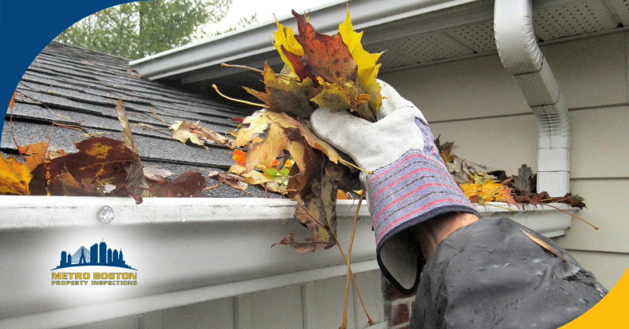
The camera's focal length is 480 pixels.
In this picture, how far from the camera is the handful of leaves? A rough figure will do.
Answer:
It's 23 inches away.
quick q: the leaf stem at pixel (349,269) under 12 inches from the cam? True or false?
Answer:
false
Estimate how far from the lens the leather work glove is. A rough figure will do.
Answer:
Estimated at 21 inches.
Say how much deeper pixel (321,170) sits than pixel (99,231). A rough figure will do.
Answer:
By about 7 inches.
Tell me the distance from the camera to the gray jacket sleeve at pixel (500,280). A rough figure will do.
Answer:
It's about 16 inches away.
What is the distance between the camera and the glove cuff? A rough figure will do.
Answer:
That's 20 inches.
